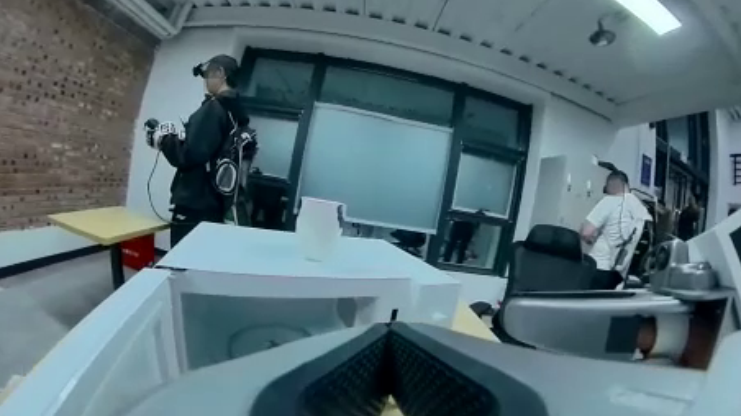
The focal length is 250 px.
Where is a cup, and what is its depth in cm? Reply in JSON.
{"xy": [320, 228], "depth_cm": 36.6}
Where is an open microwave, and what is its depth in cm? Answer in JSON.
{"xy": [286, 308], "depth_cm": 52.8}
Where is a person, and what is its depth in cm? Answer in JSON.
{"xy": [212, 141], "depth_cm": 108.7}
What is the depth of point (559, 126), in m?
2.407
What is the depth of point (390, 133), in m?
2.558
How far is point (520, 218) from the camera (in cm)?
263.5
